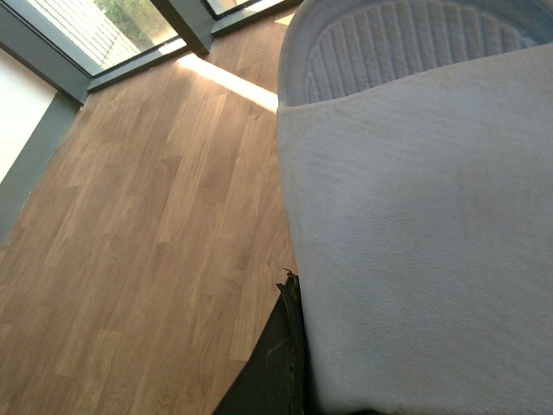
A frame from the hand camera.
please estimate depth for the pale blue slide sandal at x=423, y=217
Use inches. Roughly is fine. 3 inches
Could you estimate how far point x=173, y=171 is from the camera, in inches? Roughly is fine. 41 inches
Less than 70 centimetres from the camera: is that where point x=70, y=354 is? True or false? false
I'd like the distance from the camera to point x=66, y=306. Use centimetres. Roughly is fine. 103 centimetres
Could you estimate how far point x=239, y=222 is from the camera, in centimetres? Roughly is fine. 80 centimetres
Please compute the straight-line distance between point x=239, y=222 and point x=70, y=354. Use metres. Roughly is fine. 0.61 metres
